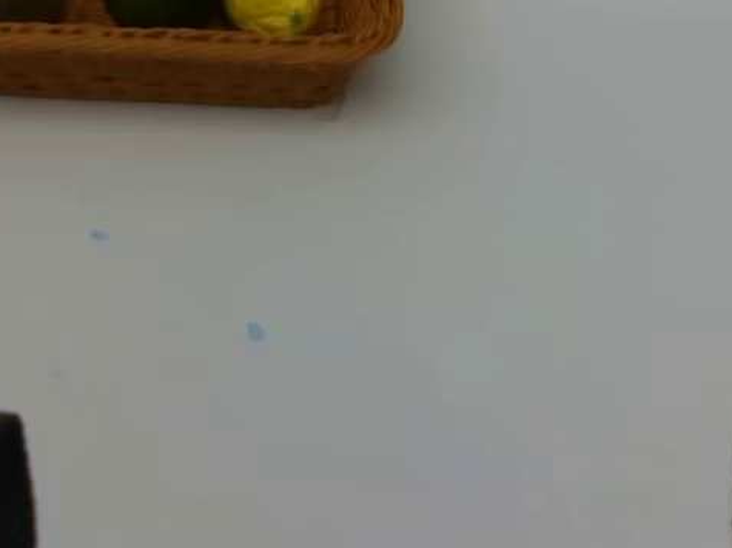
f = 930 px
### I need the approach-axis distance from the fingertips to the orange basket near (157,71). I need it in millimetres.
415 millimetres.

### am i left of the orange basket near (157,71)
Nope.

